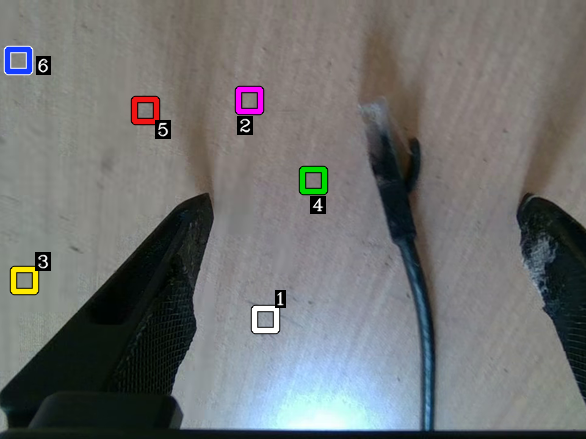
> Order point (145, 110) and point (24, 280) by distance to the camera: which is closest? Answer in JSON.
{"value": "point (145, 110)"}
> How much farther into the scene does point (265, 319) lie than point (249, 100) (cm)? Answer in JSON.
{"value_cm": 3.0}
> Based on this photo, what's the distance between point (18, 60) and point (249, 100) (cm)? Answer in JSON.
{"value_cm": 6.6}
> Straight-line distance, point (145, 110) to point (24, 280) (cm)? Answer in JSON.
{"value_cm": 8.2}
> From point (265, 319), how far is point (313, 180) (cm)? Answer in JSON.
{"value_cm": 5.7}
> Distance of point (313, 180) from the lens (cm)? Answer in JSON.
{"value_cm": 12.4}
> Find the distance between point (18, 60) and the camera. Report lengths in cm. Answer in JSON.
{"value_cm": 12.1}
